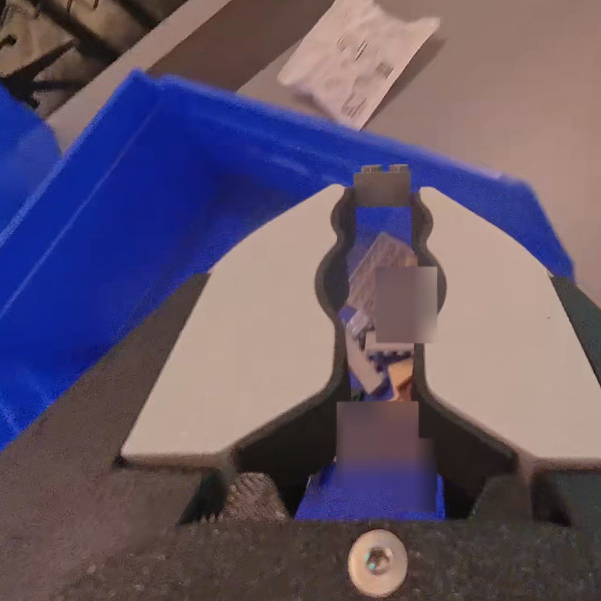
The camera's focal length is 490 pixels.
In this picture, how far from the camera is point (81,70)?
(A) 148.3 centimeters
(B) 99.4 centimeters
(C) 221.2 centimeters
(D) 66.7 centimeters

C

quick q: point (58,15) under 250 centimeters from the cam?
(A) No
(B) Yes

B

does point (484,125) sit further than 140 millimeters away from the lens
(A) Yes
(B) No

A

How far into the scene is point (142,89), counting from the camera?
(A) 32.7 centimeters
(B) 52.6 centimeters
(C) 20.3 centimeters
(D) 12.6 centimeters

A

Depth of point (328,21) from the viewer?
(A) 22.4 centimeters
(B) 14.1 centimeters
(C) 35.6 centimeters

C

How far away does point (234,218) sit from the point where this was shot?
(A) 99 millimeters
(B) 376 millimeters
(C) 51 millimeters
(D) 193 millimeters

B

